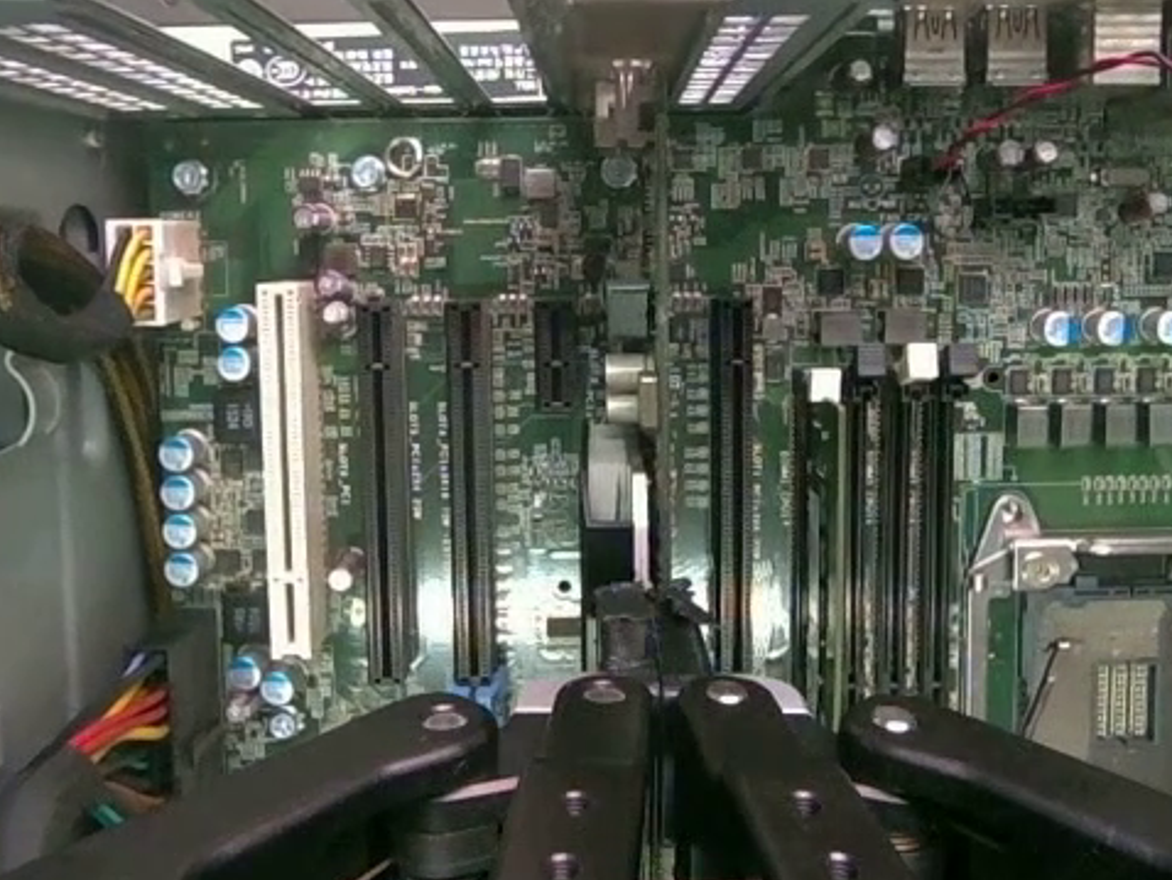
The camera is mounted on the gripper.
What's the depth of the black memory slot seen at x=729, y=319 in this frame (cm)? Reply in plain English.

The black memory slot seen at x=729, y=319 is at a depth of 22.5 centimetres.

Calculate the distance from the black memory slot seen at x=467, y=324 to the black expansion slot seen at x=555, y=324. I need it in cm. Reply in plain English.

Straight-line distance, the black memory slot seen at x=467, y=324 to the black expansion slot seen at x=555, y=324: 2.1 centimetres.

